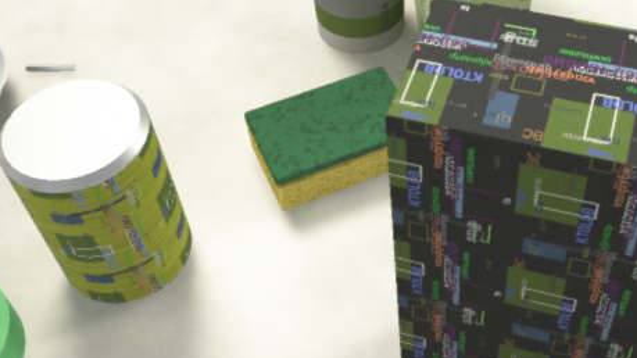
Comparing the can at (97, 189) with pixel (596, 33), the object at greater depth is the can at (97, 189).
Out of pixel (573, 174) and pixel (362, 28), the one further from the camera is pixel (362, 28).
Between pixel (360, 226) and pixel (623, 14), the greater distance from the camera belongs to pixel (623, 14).
The can at (97, 189) lies at a distance from pixel (573, 174) of about 24.4 centimetres.
The distance between the lens and pixel (17, 157) is 44.8 centimetres.
The camera is separated from pixel (77, 267) by 49.1 centimetres.
